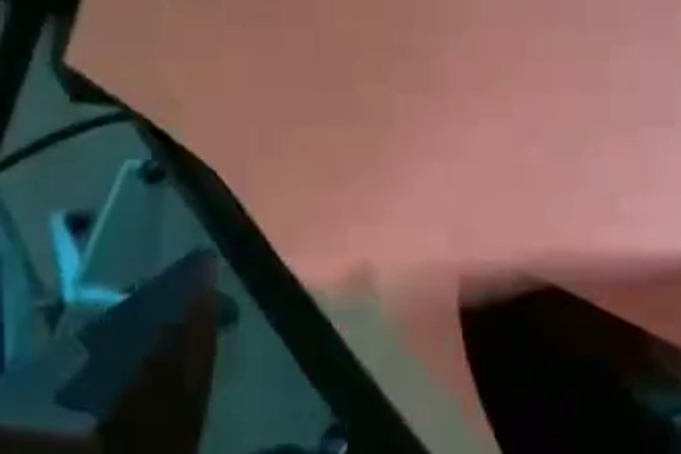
**Question:** Would a 0.1 metres advance of the TCP along its approach vector fall short of the orange sheet at column 520, row 31? Answer yes or no.
**Answer:** No.

**Question:** Say whether the arm needs to shift left or right to align with the orange sheet at column 520, row 31. Tell me briefly.
**Answer:** Easy: right.

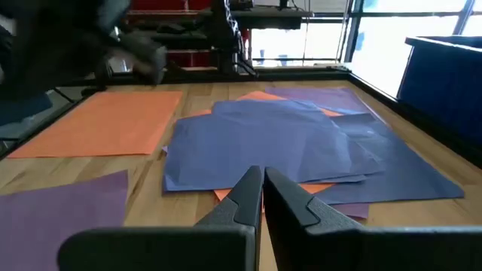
**Question:** Would a 0.1 metres advance of the TCP along its approach vector fall short of the blue paper at column 279, row 134? Answer yes or no.
**Answer:** Yes.

**Question:** Say whether the arm needs to shift left or right to align with the blue paper at column 279, row 134. Tell me briefly.
**Answer:** Easy: right.

